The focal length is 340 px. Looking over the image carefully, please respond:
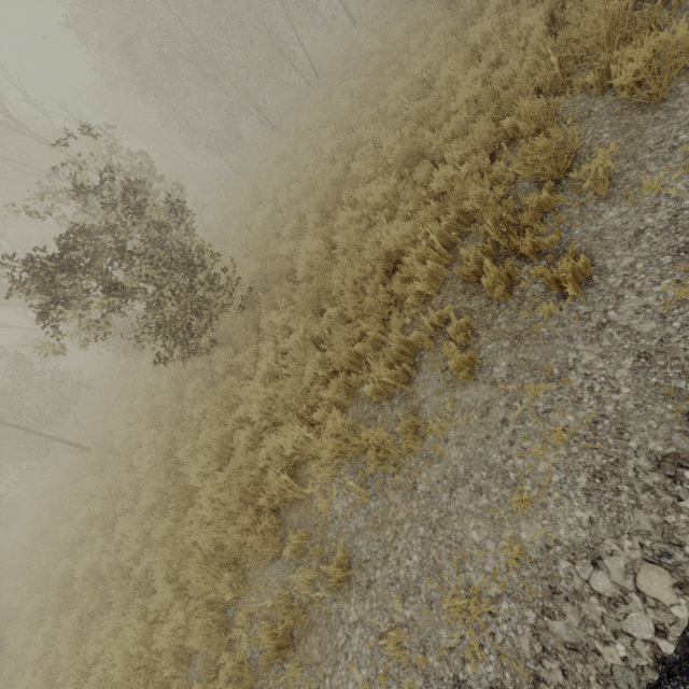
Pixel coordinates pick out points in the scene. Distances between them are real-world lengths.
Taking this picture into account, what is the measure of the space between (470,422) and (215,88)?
23966 millimetres

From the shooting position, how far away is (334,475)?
4.27 m

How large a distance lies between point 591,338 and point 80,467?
15597mm

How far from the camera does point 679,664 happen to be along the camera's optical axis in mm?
1827

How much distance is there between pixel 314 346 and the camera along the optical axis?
6406mm

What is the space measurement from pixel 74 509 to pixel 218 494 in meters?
8.84

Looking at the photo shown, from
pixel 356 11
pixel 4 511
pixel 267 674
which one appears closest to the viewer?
pixel 267 674

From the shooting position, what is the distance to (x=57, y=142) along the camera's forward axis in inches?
249

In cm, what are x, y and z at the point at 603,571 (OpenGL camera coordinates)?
(168, -147, -224)

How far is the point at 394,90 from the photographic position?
29.0ft

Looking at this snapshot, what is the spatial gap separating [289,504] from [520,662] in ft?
10.0

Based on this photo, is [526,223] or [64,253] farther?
[64,253]

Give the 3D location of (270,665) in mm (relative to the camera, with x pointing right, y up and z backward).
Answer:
(-766, -3340, -3580)

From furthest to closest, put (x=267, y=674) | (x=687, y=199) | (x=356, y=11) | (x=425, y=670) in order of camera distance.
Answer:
(x=356, y=11)
(x=267, y=674)
(x=687, y=199)
(x=425, y=670)

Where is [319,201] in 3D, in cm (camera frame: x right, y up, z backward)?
(-64, 364, -878)

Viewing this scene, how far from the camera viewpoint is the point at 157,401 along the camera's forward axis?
33.9ft

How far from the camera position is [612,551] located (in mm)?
2258

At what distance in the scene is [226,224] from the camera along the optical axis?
52.1 ft

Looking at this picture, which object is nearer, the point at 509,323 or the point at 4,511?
the point at 509,323

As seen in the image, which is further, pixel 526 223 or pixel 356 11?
pixel 356 11

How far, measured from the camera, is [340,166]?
9.39 m

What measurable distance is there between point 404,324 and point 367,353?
666 mm

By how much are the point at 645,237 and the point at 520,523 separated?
2746 millimetres
